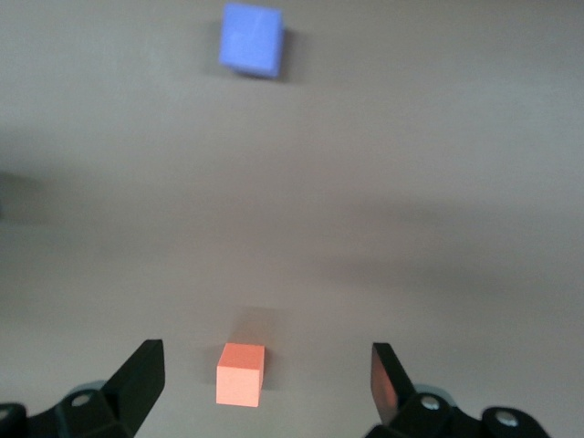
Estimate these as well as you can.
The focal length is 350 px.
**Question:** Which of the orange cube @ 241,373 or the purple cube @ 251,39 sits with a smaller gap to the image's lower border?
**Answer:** the orange cube

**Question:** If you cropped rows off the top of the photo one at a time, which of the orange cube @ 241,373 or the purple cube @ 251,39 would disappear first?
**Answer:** the purple cube

